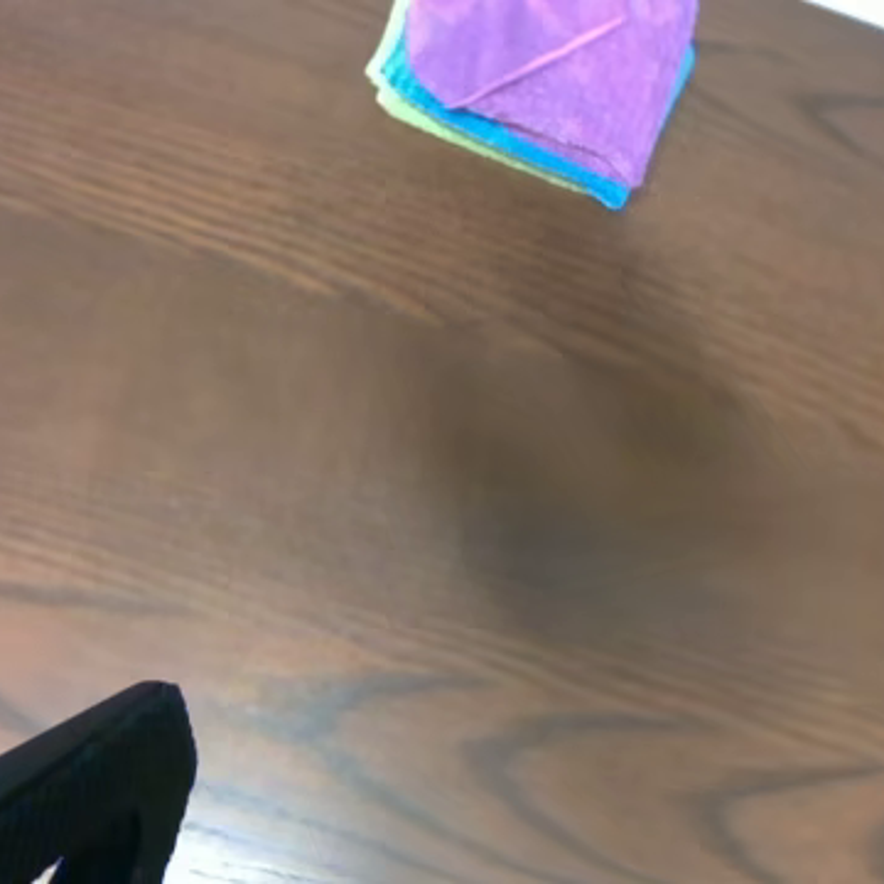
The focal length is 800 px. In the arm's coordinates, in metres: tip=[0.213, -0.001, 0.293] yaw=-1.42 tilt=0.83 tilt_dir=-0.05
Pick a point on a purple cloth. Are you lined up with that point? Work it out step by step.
Purple cloth: pixel (556, 65)
Where the gripper would land if lowered vertically: (405, 732)
Gap right in the picture: about 0.052 m
Gap up in the picture: about 0.342 m
Picture right, in the arm's axes = (cos(yaw), sin(yaw)) = (cos(-1.42), sin(-1.42)) = (0.150, -0.989)
Picture up, in the arm's axes = (-sin(yaw), cos(yaw)) = (0.989, 0.150)
Move = gap right * picture right + gap up * picture up = 0.052 * (0.150, -0.989) + 0.342 * (0.989, 0.150) = (0.346, 0.000) m
New position = tip + move = (0.213, -0.001) + (0.346, 0.000) = (0.559, -0.001) m
Distance to move = sqrt(0.346^2 + 0.000^2) = 0.346 m
Lined up (within 0.02 m)? 0.346 >= 0.02, so no
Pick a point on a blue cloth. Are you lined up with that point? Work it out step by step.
Blue cloth: pixel (480, 126)
Where the gripper would land if lowered vertically: (405, 732)
Gap right in the picture: about 0.016 m
Gap up in the picture: about 0.321 m
Picture right, in the arm's axes = (cos(yaw), sin(yaw)) = (cos(-1.42), sin(-1.42)) = (0.150, -0.989)
Picture up, in the arm's axes = (-sin(yaw), cos(yaw)) = (0.989, 0.150)
Move = gap right * picture right + gap up * picture up = 0.016 * (0.150, -0.989) + 0.321 * (0.989, 0.150) = (0.320, 0.032) m
New position = tip + move = (0.213, -0.001) + (0.320, 0.032) = (0.533, 0.031) m
Distance to move = sqrt(0.320^2 + 0.032^2) = 0.322 m
Lined up (within 0.02 m)? 0.322 >= 0.02, so no
